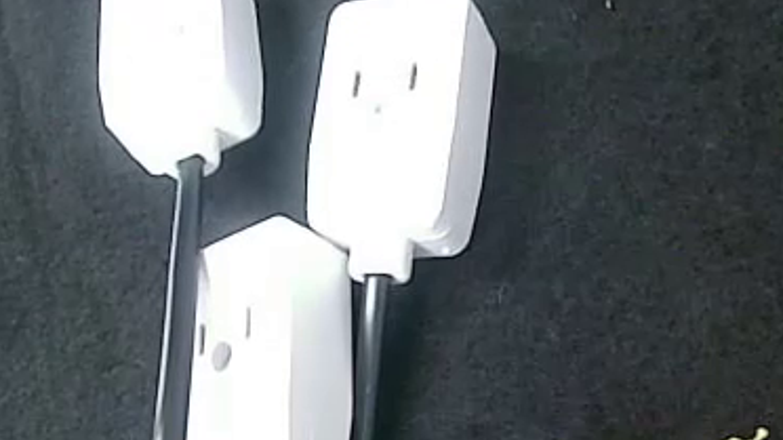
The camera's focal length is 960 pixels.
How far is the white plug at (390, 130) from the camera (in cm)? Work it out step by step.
Real span ≈ 3.2 cm
Endpoints: (314, 122), (484, 140)
Span in the image = √((484 − 314)² + (140 − 122)²) = 171 px
Depth = focal length × real span ÷ span in the image = 960 × 3.2 ÷ 171 = 18.0 cm
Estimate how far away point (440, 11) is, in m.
0.18
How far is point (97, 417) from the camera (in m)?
0.20
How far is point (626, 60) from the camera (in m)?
0.18
